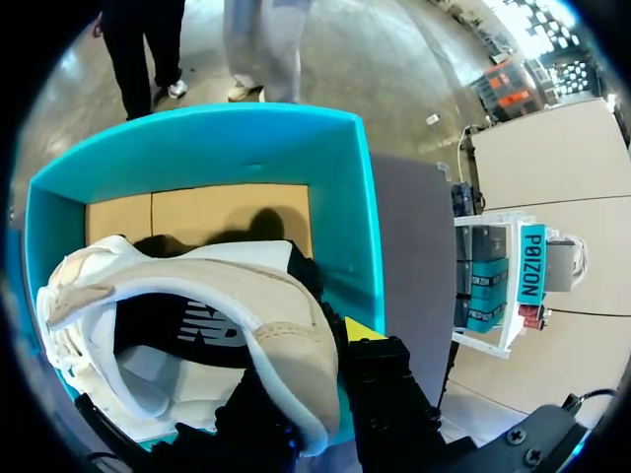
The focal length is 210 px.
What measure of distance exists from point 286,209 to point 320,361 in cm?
21.1

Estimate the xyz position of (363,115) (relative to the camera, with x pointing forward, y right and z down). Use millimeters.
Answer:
(1228, 234, -872)

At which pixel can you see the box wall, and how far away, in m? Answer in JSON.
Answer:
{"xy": [246, 147], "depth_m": 0.156}

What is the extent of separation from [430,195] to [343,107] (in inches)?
45.03

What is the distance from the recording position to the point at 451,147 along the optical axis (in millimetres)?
1618

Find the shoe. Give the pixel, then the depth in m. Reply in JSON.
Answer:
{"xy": [197, 285], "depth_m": 0.074}

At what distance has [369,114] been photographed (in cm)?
124.8

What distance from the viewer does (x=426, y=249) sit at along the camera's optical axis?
0.36 metres

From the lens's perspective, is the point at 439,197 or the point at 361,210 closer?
the point at 361,210

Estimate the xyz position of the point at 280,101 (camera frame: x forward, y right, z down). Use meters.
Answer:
(0.826, -0.239, -0.686)

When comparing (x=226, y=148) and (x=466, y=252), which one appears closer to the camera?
(x=226, y=148)

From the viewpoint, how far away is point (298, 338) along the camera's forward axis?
0.07 m

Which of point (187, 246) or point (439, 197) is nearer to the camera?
point (187, 246)

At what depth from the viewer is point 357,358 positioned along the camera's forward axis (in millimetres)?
76

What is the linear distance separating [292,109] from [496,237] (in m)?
1.38

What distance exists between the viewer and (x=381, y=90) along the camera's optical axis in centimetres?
131.4

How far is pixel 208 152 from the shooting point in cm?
14.6

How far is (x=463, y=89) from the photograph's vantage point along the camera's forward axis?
6.515ft

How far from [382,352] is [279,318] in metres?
0.05
